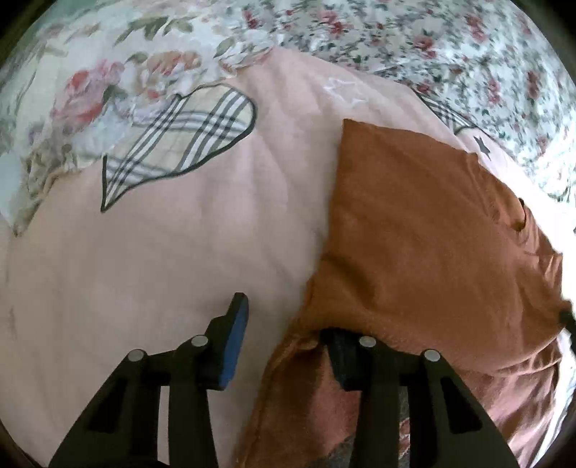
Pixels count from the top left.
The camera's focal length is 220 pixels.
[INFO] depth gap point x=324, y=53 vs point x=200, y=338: 208 mm
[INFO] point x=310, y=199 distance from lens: 178 mm
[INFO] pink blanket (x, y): x=180, y=245
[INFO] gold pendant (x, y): Gold pendant not visible
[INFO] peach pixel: Peach not found
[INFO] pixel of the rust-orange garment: x=424, y=230
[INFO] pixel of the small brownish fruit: No small brownish fruit in this image
